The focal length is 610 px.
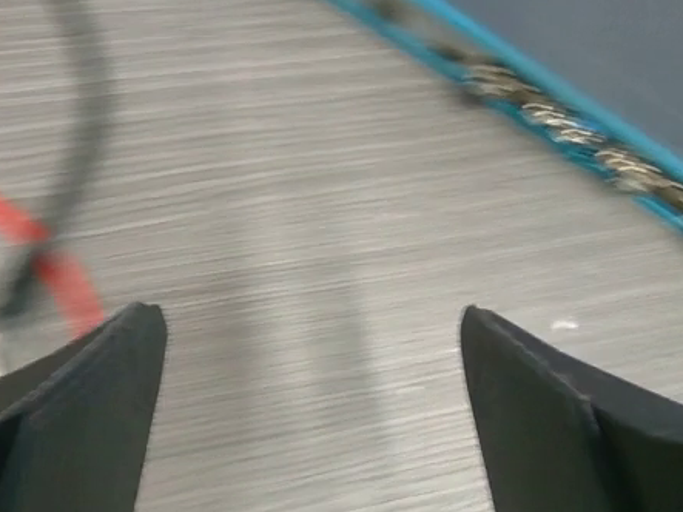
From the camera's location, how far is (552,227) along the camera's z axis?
289 millimetres

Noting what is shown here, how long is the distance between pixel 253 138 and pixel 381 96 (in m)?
0.064

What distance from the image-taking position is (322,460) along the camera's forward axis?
0.252 metres

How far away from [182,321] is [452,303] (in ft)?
0.389

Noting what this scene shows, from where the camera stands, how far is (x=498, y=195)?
287 millimetres

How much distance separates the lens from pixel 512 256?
0.930 ft

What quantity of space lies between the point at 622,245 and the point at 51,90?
0.895ft

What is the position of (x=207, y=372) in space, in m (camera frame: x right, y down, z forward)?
(-0.056, 0.048, 0.250)

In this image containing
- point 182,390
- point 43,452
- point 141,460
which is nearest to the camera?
point 43,452

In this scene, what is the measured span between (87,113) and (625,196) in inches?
10.06

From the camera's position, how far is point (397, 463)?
25.8 centimetres

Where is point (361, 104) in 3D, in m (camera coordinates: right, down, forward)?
(0.009, -0.071, 0.283)

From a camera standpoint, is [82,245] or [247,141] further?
[247,141]

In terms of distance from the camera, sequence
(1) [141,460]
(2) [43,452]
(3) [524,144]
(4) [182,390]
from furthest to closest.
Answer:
(3) [524,144], (4) [182,390], (1) [141,460], (2) [43,452]

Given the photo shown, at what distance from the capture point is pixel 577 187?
295mm

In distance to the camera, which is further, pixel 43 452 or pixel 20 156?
pixel 20 156

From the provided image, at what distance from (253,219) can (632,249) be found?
183 mm

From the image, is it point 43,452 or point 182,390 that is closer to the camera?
point 43,452

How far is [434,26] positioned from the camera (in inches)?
10.41

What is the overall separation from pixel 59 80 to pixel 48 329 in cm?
10.8

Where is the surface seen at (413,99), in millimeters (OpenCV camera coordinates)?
(34, -74, 288)

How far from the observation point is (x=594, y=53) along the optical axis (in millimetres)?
260

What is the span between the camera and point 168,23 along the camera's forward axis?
0.896ft
